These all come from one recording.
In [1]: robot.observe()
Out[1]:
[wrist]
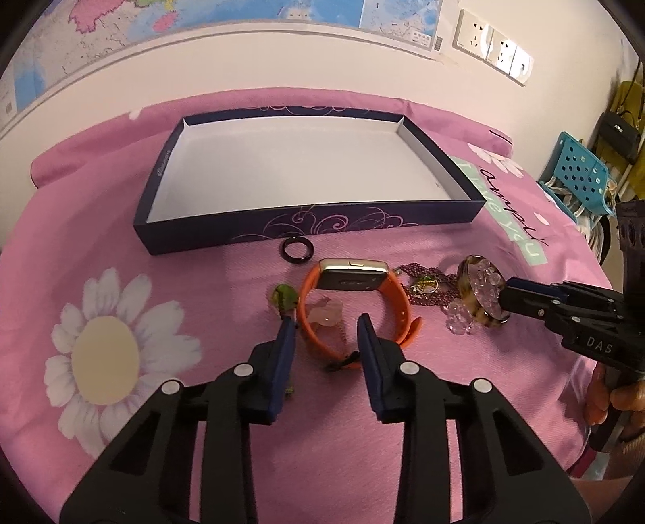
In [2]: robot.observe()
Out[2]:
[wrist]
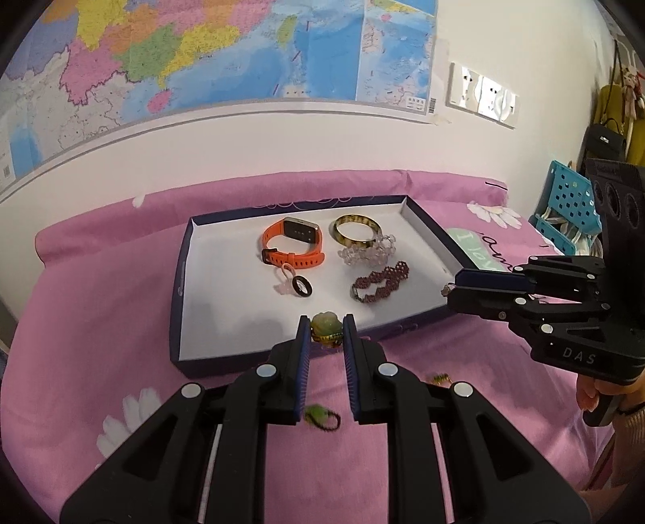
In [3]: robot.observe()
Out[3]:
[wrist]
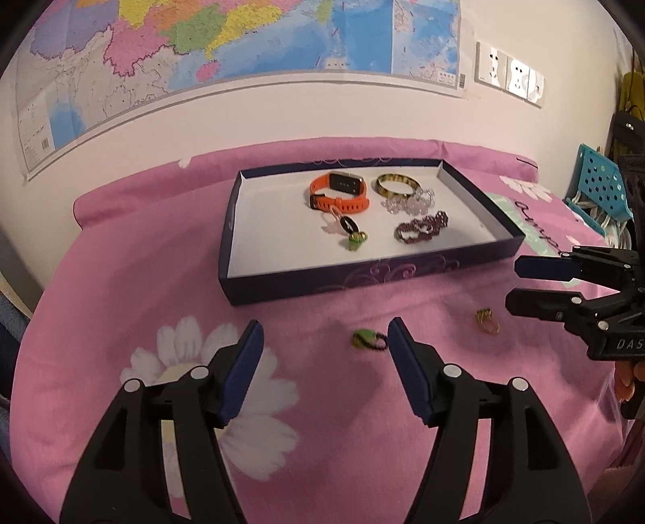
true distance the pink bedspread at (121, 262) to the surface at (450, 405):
31cm
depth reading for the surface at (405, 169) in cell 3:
33cm
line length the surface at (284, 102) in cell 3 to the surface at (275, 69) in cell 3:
6cm
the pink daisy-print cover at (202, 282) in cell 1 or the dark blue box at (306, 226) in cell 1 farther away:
the dark blue box
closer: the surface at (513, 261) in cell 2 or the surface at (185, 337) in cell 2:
the surface at (185, 337) in cell 2
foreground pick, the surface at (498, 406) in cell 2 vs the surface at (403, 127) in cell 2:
the surface at (498, 406) in cell 2
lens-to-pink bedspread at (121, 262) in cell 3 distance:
21cm
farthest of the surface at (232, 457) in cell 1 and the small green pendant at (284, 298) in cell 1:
the small green pendant at (284, 298) in cell 1
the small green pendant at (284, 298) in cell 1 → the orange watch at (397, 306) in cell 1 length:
7cm
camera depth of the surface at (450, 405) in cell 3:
6cm
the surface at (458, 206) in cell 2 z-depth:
39cm
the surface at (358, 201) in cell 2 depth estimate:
32cm
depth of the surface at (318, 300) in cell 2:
23cm
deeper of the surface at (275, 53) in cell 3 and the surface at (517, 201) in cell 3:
the surface at (517, 201) in cell 3
